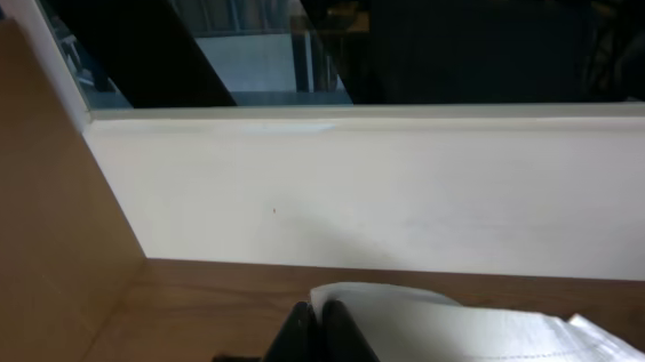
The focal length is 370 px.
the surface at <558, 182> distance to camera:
64.8 cm
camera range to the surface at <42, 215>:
61.1 cm
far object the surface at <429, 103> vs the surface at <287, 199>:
the surface at <287, 199>
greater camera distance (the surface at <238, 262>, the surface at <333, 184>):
the surface at <238, 262>
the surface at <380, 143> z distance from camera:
64.6 cm
